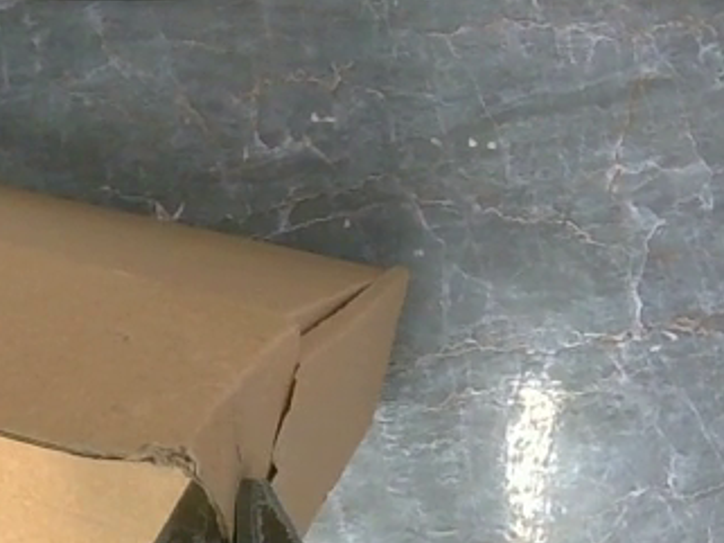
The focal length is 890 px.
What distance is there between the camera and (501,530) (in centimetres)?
35.0

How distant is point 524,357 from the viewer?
1.142 feet

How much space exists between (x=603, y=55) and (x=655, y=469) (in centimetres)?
15.5

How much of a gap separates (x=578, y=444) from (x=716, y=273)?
8.0cm

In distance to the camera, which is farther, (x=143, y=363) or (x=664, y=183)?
(x=664, y=183)

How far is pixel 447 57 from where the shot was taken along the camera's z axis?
0.349m

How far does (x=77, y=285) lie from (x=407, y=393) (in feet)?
0.624

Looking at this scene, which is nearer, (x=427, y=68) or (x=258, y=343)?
(x=258, y=343)

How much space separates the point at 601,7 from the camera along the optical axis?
344mm

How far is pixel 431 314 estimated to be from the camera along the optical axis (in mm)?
351

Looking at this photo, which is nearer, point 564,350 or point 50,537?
point 50,537

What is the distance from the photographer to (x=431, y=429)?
0.351 meters

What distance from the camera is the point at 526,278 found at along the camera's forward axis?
348 millimetres

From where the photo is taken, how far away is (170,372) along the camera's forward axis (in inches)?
6.13

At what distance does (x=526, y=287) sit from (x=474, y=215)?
34 millimetres

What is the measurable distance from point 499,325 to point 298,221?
88 millimetres

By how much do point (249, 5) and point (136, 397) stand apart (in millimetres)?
242

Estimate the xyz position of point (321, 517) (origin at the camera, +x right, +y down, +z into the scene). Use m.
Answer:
(-0.016, 0.101, 0.356)

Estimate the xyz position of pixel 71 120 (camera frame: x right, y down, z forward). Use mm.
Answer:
(-120, -63, 362)

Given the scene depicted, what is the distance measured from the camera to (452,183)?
349mm

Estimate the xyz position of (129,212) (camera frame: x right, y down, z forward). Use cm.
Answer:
(-9.4, -2.4, 35.3)
